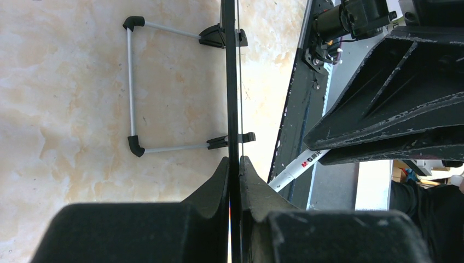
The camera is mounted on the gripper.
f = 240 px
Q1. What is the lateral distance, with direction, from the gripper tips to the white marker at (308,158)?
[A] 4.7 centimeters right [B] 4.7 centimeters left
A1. A

